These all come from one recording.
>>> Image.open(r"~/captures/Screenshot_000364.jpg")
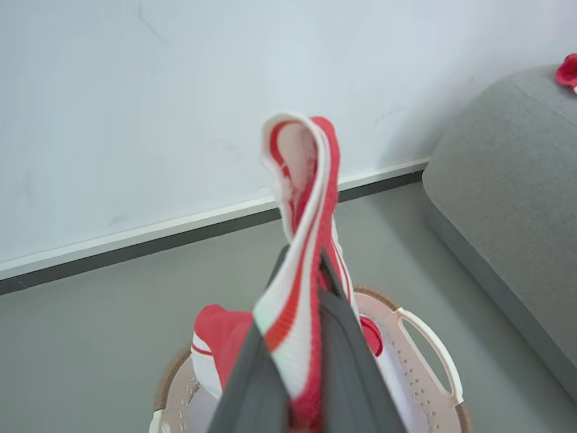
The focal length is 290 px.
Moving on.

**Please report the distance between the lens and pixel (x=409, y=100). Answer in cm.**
About 54.8 cm from the camera.

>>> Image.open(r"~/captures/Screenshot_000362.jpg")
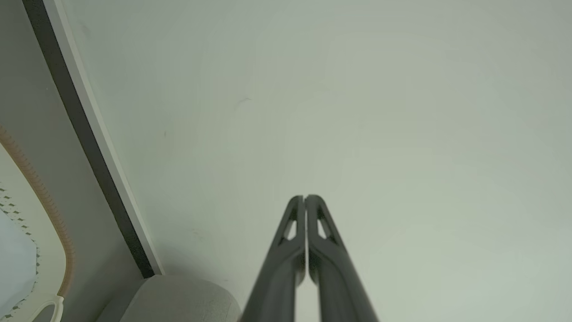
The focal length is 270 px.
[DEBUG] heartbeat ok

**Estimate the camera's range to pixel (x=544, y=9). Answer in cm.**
Estimated at 43.5 cm.

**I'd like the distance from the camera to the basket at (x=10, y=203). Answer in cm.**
Maybe 36.9 cm.

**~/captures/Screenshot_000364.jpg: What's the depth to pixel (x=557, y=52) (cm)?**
I'd say 60.1 cm.

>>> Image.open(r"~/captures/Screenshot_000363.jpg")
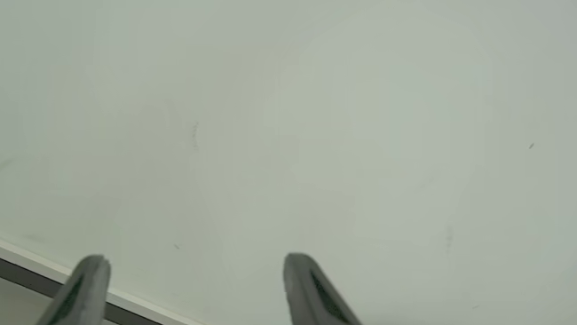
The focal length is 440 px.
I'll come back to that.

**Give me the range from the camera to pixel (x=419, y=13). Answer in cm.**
The camera is 58.1 cm from pixel (x=419, y=13).

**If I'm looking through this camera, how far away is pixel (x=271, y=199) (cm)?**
The depth is 64.8 cm.

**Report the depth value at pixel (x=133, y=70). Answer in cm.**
Roughly 53.0 cm from the viewpoint.

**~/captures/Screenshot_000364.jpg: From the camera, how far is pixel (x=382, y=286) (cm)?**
It's about 55.0 cm away.

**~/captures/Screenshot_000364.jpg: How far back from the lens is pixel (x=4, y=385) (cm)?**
40.2 cm from the camera.

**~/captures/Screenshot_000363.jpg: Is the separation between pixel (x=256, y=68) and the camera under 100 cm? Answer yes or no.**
Yes.

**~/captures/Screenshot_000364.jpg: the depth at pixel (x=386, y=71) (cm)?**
Estimated at 48.1 cm.

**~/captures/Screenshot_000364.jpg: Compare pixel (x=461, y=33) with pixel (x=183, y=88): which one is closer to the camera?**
The nearer one is pixel (x=183, y=88).

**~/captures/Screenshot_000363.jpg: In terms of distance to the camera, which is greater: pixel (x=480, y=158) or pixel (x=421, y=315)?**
It would be pixel (x=421, y=315).

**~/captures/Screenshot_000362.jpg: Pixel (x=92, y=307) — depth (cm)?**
63.2 cm or so.

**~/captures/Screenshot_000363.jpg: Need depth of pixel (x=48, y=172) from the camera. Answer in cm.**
Its depth is about 55.6 cm.

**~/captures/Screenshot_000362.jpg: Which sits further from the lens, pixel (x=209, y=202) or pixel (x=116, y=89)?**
The farther one is pixel (x=209, y=202).

